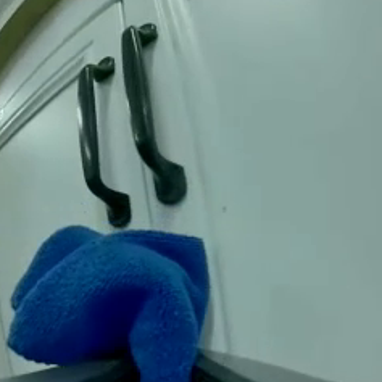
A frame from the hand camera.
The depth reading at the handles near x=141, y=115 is 11.3 cm.
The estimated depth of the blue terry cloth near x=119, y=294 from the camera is 7.8 cm.
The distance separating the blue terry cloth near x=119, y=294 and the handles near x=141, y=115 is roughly 8.0 cm.
